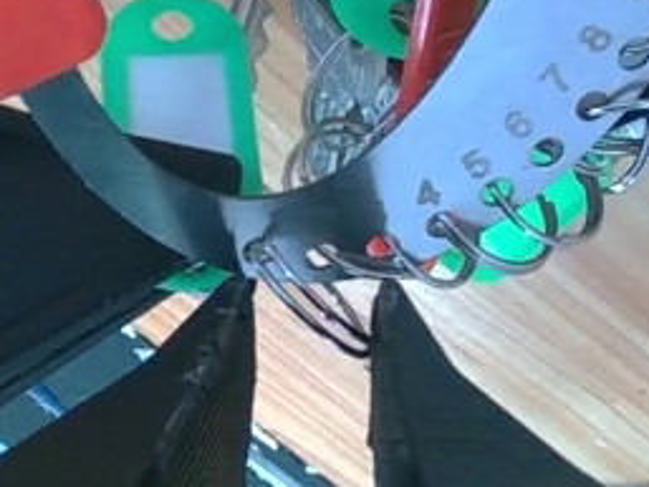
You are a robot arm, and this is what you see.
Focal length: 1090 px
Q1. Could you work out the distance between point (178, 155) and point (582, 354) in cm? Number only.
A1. 9.3

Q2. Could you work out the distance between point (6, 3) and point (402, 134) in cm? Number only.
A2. 5.1

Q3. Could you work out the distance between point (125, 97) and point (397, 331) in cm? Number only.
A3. 6.1

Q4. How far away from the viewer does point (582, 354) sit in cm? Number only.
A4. 20.5

